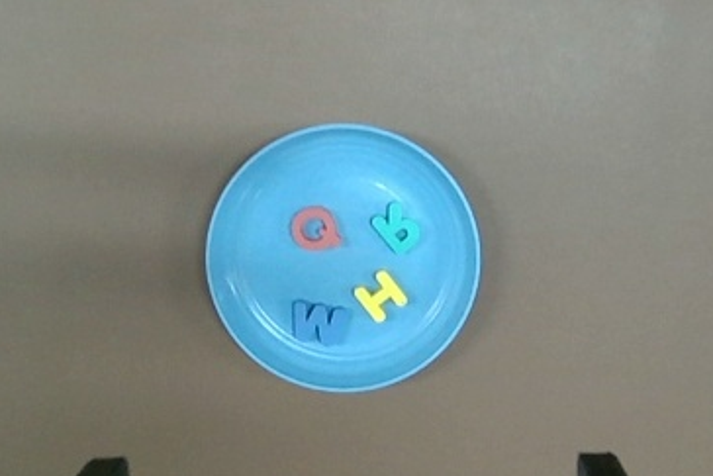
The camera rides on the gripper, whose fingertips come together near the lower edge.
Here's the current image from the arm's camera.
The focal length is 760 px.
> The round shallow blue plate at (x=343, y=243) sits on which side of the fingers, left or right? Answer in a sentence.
I'm going with left.
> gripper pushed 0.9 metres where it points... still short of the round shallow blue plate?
no
